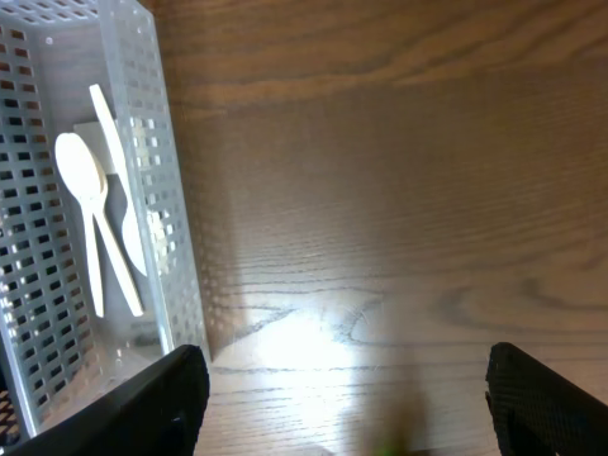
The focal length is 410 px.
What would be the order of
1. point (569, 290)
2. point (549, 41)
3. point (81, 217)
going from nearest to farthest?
point (549, 41), point (569, 290), point (81, 217)

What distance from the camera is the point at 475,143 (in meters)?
0.33

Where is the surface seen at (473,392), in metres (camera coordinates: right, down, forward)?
(0.161, 0.156, 0.376)

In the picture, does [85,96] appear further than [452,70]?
Yes

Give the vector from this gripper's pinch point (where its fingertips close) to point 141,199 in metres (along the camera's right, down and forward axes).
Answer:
(-0.116, -0.053, 0.189)

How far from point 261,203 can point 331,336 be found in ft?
0.45

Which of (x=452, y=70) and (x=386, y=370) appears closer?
(x=452, y=70)

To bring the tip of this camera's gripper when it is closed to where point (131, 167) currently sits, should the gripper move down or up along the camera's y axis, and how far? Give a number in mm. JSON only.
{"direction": "up", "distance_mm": 74}

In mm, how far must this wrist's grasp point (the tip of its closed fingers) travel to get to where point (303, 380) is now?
320

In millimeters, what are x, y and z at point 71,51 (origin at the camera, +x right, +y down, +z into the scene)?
(-192, -147, 356)

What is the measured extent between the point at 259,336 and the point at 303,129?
0.19 meters

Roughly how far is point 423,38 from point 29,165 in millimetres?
331

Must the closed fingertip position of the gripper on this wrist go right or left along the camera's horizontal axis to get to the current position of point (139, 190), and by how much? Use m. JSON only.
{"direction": "left", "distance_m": 0.116}

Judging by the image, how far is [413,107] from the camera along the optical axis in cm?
33.2

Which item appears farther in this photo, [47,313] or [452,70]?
[47,313]

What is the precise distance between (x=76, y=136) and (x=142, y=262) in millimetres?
117

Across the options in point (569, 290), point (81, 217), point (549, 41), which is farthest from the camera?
point (81, 217)

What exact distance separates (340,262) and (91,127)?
0.795ft

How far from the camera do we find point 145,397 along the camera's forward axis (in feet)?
0.24

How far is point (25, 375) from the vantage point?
326mm

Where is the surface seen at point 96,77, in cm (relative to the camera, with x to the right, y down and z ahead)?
(-17.2, -12.6, 35.8)

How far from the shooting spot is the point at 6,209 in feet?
1.06

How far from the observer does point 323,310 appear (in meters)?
0.38

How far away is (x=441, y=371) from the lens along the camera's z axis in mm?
376

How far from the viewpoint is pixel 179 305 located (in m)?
0.34

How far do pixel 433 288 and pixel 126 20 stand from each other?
31.6 cm

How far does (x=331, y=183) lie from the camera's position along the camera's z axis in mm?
353
